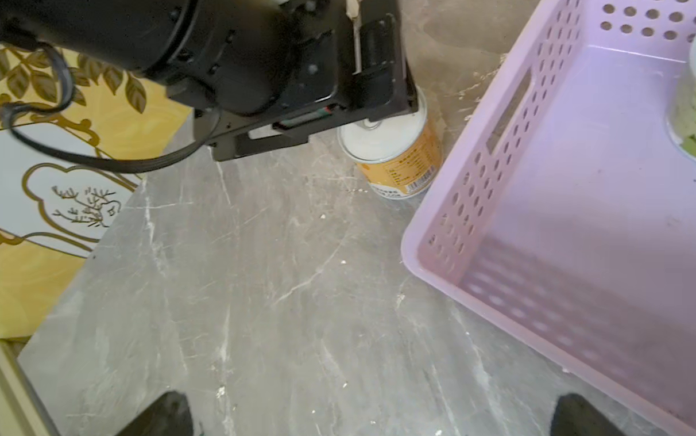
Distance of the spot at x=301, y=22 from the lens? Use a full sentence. The spot at x=301, y=22 has a depth from the camera of 0.188 metres.
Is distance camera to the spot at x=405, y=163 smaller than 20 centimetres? No.
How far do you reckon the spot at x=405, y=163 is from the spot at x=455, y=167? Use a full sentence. The Euclidean distance from the spot at x=405, y=163 to the spot at x=455, y=167 measures 0.062 metres.
